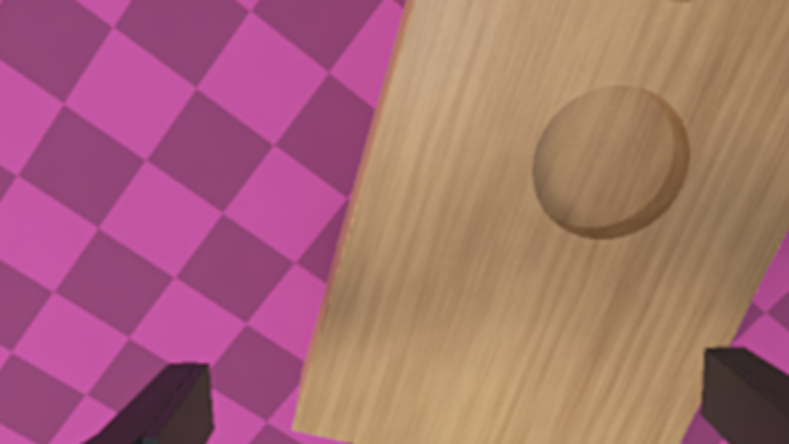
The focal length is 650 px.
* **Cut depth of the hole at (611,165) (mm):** 8
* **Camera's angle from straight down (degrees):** 20
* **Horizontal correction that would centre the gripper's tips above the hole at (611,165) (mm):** 51
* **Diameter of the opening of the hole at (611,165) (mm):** 35
